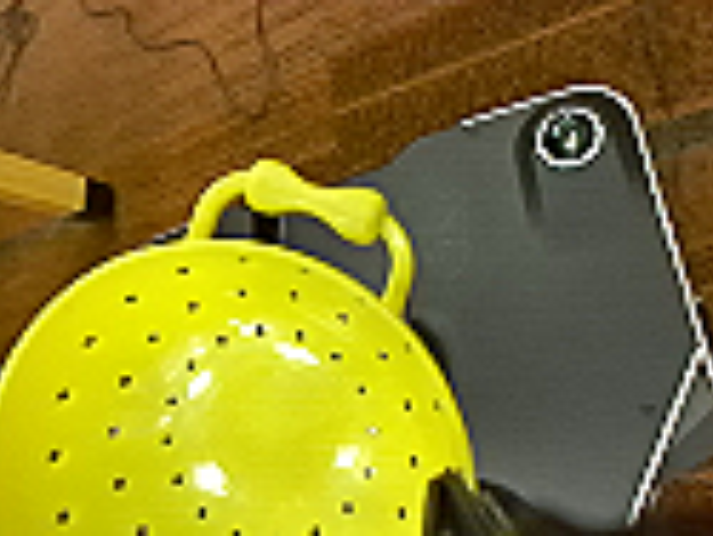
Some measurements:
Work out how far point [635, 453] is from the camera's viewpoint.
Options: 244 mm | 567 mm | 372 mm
372 mm

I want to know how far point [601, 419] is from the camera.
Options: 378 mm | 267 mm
378 mm

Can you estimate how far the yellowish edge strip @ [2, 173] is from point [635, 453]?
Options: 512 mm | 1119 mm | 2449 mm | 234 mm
1119 mm

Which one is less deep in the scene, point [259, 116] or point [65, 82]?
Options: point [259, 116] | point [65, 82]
point [259, 116]

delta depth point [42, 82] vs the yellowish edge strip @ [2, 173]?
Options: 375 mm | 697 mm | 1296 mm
375 mm

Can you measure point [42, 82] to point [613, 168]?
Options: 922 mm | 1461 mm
1461 mm

